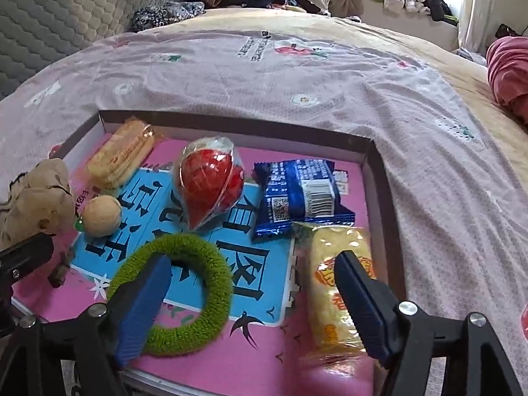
Check whether the width of the red snack @ (207, 172) is under 10 cm. Answer in JSON.

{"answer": true}

Along the viewing direction, how far away is the yellow biscuit packet @ (334, 333) (centimetres)? Answer in JSON.

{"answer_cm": 11.4}

